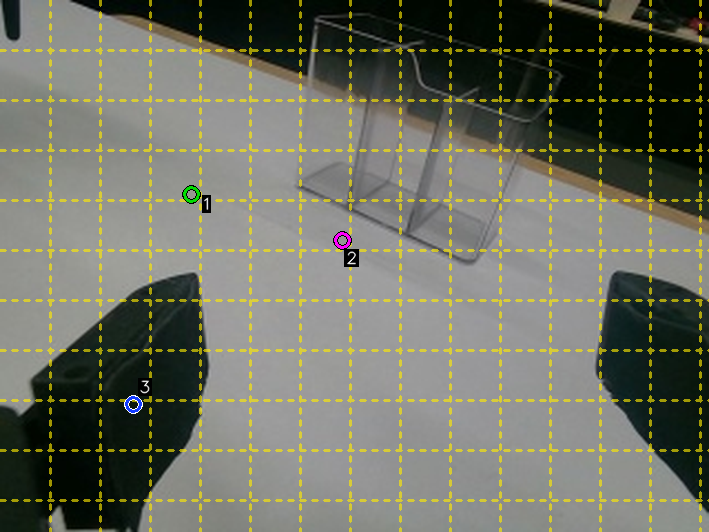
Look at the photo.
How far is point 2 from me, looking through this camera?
27.7 centimeters or so.
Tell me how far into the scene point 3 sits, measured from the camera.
It's 6.6 centimeters away.
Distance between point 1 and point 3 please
Estimated: 23.8 centimeters.
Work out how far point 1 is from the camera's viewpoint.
Depth: 28.7 centimeters.
